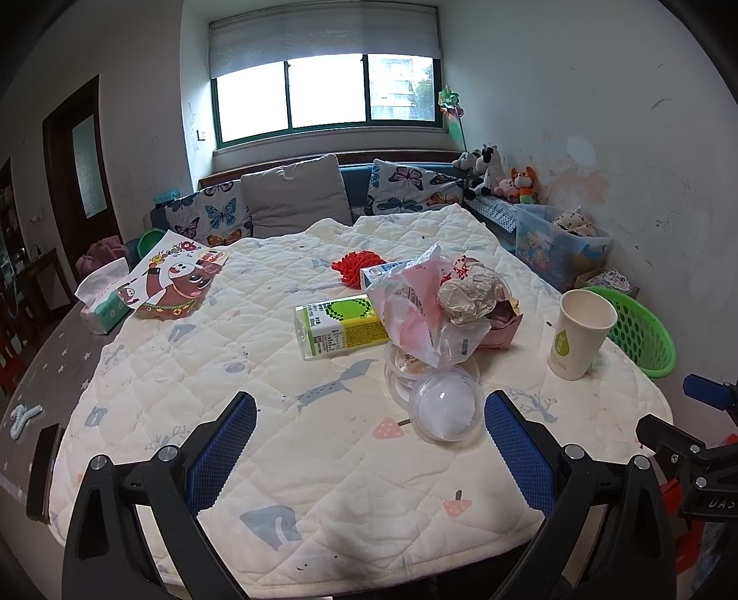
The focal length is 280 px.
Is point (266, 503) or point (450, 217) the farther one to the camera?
point (450, 217)

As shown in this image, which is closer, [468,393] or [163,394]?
[468,393]

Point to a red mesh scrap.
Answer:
(358,266)

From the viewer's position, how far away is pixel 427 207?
1554 millimetres

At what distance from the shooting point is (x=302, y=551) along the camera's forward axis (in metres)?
0.146

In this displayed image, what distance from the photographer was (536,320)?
0.347m

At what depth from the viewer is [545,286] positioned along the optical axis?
0.411 meters

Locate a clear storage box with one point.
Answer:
(558, 245)

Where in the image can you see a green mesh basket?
[639,330]

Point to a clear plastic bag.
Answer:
(415,309)

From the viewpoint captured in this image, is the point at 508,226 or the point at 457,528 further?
the point at 508,226

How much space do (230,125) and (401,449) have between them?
8.927ft

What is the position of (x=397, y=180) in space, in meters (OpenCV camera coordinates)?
(0.173, -0.788, 1.545)

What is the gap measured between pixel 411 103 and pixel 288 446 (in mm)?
2743

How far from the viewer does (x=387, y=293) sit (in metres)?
0.261

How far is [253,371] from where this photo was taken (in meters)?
0.302

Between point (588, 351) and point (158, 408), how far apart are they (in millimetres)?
470

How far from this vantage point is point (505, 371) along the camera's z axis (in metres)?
0.279

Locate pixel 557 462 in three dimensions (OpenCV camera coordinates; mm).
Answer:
(54, 42, 60)

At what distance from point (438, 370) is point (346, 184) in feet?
5.319

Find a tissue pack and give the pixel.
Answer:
(104, 300)

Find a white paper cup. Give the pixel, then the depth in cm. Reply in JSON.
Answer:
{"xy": [579, 335], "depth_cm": 21.7}

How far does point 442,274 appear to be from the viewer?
10.06 inches
